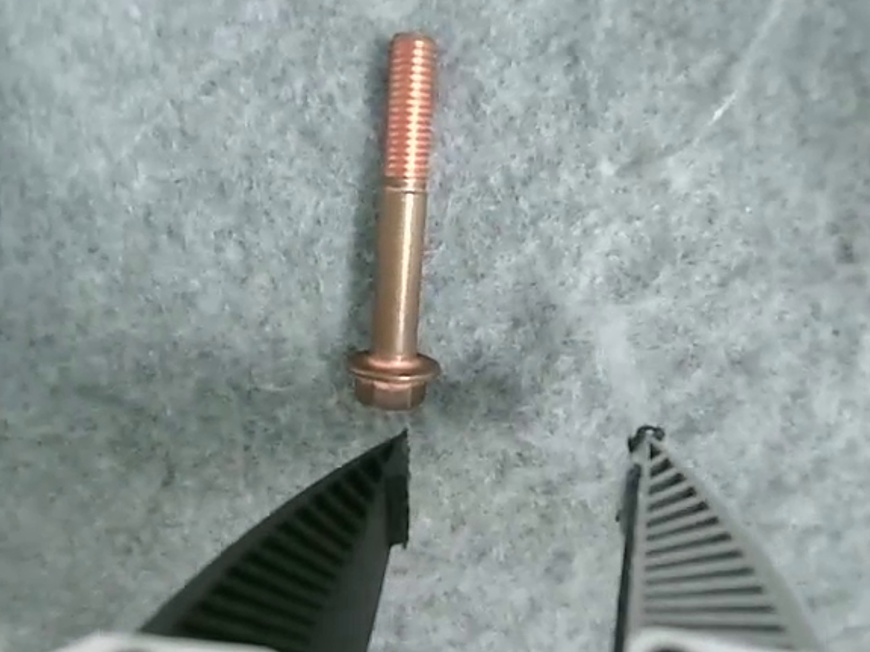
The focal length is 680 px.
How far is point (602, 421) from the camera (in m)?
0.15
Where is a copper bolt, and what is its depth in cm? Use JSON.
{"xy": [394, 375], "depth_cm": 14.4}
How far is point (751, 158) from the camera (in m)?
0.13
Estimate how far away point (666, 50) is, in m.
0.13
